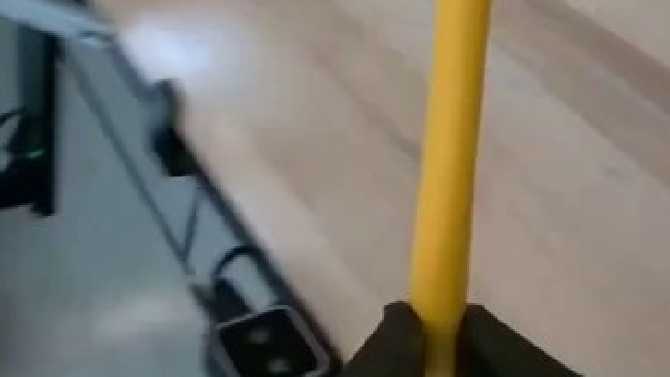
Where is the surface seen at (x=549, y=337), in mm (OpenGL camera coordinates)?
(70, -48, -185)

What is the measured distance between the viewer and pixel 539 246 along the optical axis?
18.4 centimetres

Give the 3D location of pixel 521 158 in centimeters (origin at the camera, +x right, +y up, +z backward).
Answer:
(6.0, 1.0, -18.6)

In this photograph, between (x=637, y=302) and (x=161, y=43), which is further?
(x=161, y=43)

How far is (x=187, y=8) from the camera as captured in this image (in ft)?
1.19

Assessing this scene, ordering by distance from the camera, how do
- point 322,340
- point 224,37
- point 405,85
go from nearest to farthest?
point 405,85
point 322,340
point 224,37

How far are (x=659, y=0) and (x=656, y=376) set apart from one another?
0.333 ft

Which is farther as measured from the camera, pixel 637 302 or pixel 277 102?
pixel 277 102

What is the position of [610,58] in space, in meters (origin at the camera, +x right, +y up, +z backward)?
(0.076, 0.036, -0.160)

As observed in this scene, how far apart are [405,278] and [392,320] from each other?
14.3 cm

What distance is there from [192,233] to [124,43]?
0.524ft

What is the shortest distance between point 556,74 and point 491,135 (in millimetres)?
30

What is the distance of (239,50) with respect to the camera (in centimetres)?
32.1

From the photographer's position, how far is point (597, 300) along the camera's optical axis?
170 millimetres

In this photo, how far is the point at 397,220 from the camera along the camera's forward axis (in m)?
0.24

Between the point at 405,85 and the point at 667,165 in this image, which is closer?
the point at 667,165

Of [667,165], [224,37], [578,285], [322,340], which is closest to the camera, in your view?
[667,165]

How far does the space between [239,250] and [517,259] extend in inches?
7.42

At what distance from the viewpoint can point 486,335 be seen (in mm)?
86

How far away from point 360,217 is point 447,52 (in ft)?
0.57

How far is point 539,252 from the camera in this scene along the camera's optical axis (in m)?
0.18

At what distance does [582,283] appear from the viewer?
6.82 inches

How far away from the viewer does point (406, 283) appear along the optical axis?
9.27 inches
